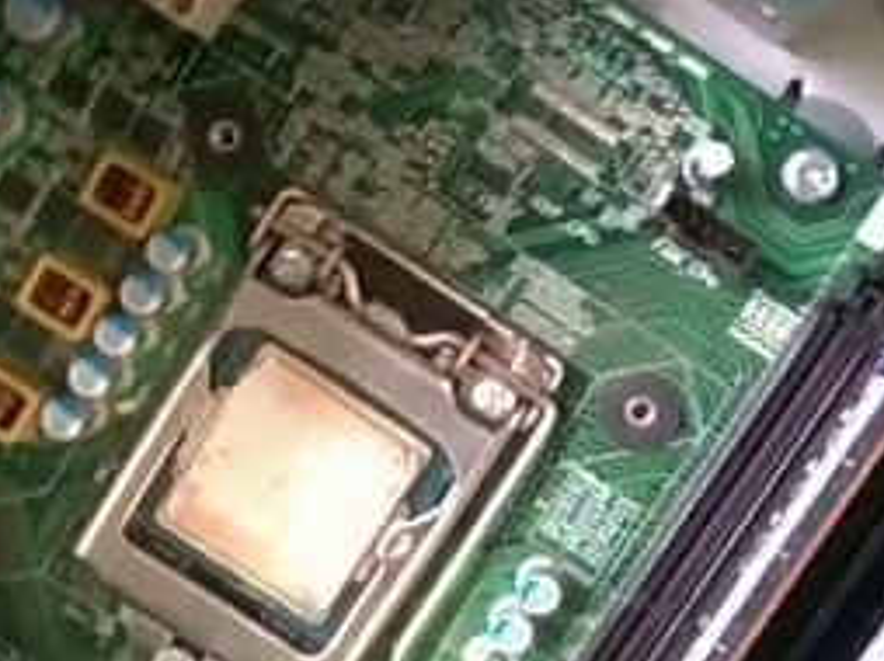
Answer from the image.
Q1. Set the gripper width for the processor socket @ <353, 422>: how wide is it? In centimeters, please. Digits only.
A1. 5.1

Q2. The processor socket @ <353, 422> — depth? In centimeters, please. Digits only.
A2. 20.5

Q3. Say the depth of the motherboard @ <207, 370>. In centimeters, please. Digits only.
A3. 20.5

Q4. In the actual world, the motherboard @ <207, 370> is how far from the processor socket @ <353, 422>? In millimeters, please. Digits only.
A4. 23

